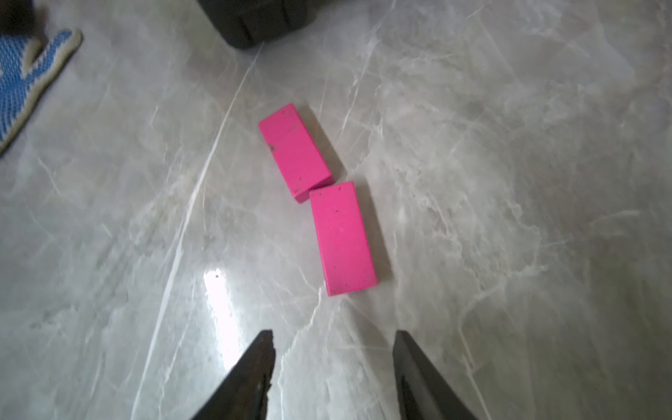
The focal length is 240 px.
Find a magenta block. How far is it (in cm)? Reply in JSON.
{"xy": [306, 174], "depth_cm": 15.1}
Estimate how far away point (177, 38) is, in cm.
21.7
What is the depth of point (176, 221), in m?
0.173
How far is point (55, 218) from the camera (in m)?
0.188
